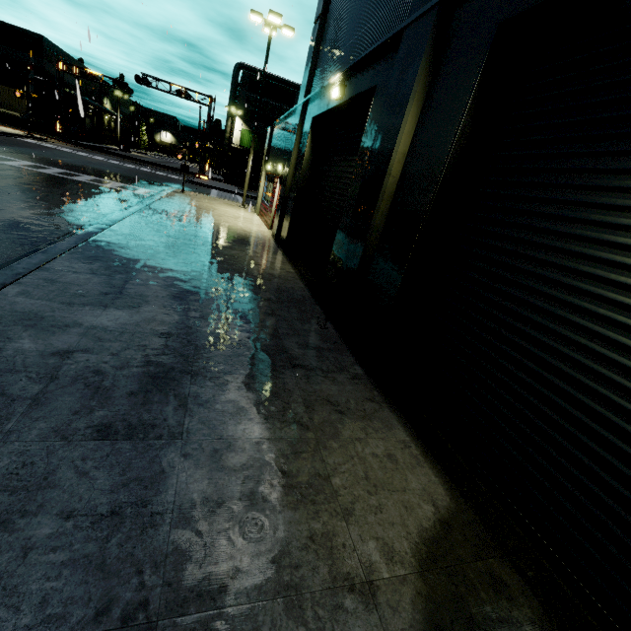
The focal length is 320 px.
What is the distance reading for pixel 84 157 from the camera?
93.5 feet

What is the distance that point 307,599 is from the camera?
1905 mm

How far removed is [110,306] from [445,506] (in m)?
4.82

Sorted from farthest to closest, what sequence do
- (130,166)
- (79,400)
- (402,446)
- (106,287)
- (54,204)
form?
(130,166) > (54,204) > (106,287) > (402,446) > (79,400)

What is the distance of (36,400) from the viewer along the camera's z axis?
273 cm

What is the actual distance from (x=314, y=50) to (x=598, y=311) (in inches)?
479

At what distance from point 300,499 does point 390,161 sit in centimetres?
469

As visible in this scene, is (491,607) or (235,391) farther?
(235,391)

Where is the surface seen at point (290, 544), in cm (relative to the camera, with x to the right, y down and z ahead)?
(-17, 158, 217)

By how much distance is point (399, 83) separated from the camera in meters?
4.90

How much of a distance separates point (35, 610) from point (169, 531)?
25.9 inches

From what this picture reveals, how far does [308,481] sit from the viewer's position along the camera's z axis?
105 inches

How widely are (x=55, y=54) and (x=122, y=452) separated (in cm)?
6273

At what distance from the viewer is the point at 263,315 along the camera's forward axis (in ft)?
18.4

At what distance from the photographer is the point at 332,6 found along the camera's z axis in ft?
32.1

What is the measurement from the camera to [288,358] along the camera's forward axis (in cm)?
447

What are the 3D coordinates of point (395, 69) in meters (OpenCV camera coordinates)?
(1.29, -3.95, 5.07)

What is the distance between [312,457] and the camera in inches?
115

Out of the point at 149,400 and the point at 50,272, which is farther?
the point at 50,272

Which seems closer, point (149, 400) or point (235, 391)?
point (149, 400)

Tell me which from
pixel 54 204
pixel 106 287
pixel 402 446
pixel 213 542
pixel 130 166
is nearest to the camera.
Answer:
pixel 213 542

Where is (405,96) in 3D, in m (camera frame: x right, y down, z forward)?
(1.34, -3.26, 4.69)

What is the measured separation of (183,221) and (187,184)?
21.0 m
